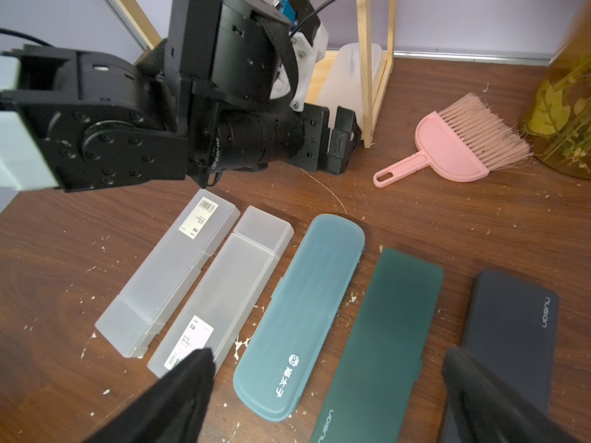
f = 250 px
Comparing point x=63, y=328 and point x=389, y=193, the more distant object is point x=63, y=328.
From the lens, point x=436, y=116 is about 14 inches away.
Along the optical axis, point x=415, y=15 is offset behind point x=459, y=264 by 5 inches.
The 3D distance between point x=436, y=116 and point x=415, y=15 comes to 7 inches.
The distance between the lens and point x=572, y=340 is 9 inches.
